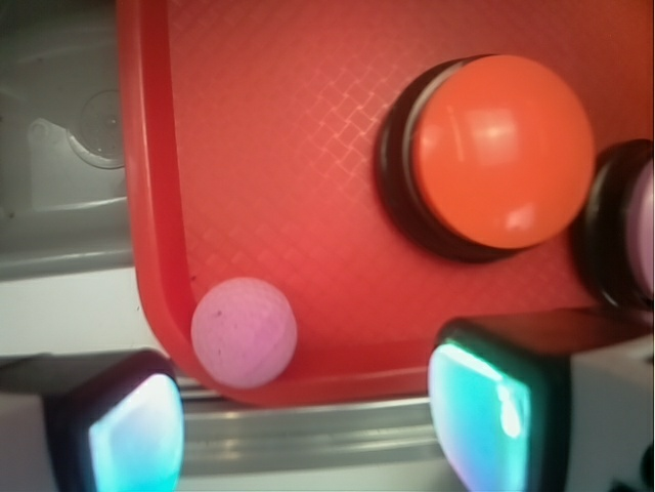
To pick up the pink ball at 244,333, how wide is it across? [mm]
41 mm
